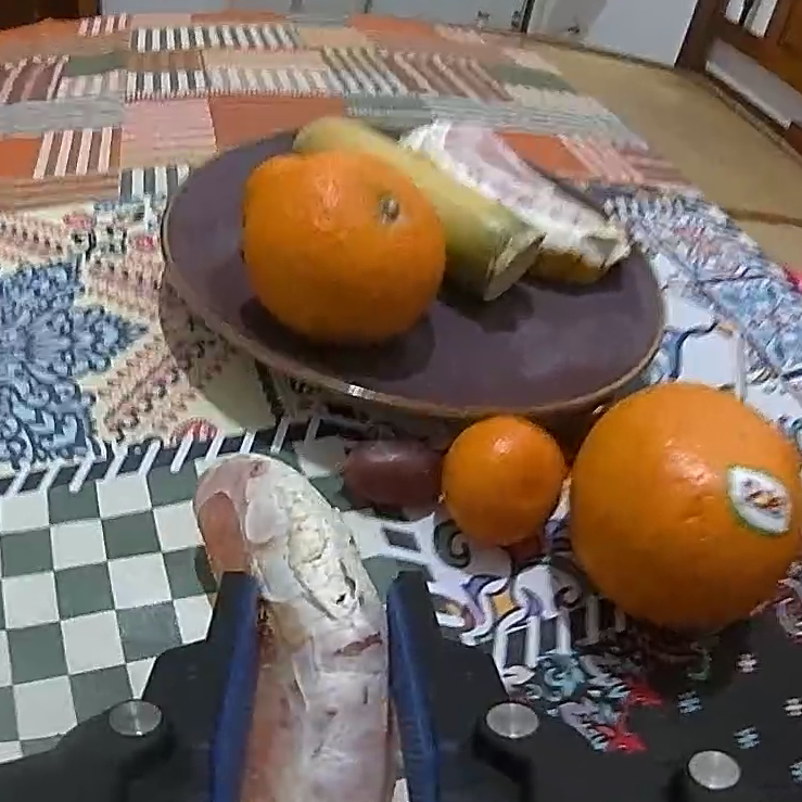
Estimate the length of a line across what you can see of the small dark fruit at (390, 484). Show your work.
Real size ≈ 2.0 cm
Opposite edges: (388, 512), (394, 440)
Size in the image = √((394 − 388)² + (512 − 440)²) = 72 px
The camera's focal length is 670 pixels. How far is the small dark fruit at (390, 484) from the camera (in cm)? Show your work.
Depth = focal length × real size ÷ size in the image = 670 × 2.0 ÷ 72 = 18.6 cm
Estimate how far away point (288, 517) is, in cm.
12.6
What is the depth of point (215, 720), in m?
0.081
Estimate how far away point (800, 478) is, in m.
0.139
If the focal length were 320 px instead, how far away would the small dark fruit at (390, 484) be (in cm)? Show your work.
Depth = focal length × real size ÷ size in the image = 320 × 2.0 ÷ 72 = 8.9 cm
